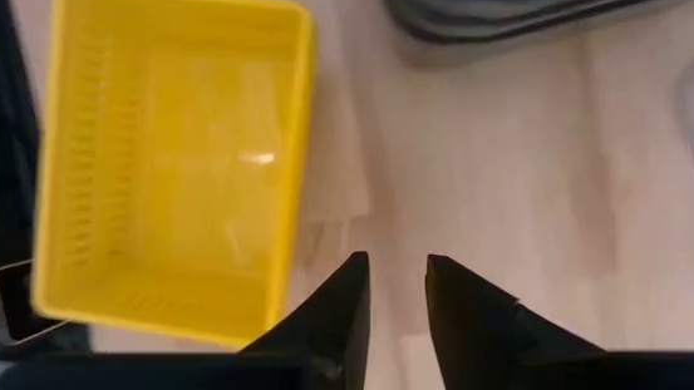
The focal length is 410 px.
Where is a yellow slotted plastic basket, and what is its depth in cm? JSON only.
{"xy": [171, 168], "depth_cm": 24.5}
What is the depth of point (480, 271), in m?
0.247
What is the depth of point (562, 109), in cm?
23.4
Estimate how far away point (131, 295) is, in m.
0.208
